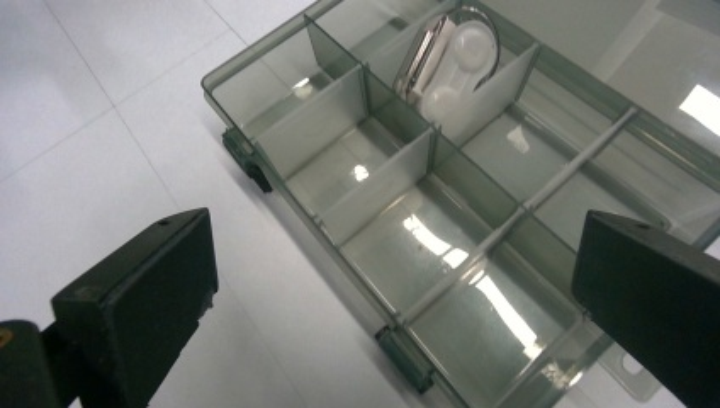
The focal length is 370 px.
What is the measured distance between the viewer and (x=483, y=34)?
0.17 m

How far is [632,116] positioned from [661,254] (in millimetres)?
104

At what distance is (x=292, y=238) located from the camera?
18.8 cm

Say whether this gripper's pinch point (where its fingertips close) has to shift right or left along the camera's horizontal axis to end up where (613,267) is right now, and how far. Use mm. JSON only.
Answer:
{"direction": "right", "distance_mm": 46}

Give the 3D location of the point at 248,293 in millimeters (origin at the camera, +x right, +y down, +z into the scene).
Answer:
(-54, 44, 180)

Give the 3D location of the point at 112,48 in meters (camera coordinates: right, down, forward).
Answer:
(-0.172, -0.108, 0.256)

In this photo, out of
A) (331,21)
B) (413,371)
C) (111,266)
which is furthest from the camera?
(331,21)

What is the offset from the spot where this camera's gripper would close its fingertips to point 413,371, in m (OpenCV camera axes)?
(0.010, 0.052, 0.016)

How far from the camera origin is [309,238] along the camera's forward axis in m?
0.19

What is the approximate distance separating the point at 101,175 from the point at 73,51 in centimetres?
11.1

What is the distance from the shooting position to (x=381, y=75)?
0.18 meters

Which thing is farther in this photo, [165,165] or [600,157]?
[165,165]

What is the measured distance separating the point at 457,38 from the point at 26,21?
0.32m

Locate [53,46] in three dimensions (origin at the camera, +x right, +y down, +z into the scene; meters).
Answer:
(-0.220, -0.112, 0.263)

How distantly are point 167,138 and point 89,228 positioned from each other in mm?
66

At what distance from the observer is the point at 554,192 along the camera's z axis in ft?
0.58

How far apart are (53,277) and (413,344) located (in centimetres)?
19.5

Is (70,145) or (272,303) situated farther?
(70,145)

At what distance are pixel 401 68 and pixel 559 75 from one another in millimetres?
72

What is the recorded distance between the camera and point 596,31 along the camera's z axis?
0.21 metres

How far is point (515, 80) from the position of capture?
0.17 meters

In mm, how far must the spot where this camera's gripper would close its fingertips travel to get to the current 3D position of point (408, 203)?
74

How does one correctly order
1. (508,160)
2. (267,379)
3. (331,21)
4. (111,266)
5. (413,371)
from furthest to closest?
(331,21) > (508,160) > (267,379) > (413,371) > (111,266)

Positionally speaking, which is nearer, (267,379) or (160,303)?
(160,303)

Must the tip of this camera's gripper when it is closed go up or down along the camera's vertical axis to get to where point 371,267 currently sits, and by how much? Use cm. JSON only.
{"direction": "down", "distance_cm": 2.4}

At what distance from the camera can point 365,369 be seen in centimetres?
16.1

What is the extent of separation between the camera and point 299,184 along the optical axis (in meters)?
0.20
